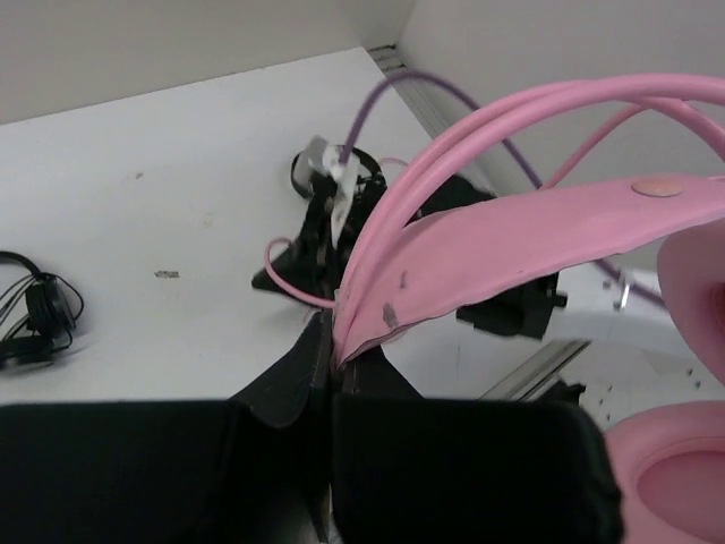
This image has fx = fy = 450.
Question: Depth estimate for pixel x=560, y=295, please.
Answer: Roughly 351 millimetres

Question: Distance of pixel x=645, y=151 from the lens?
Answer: Roughly 666 millimetres

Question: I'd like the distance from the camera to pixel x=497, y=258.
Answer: Roughly 116 millimetres

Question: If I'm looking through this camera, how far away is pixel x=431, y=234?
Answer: Roughly 130 millimetres

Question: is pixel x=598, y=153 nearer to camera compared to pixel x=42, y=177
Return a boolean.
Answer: False

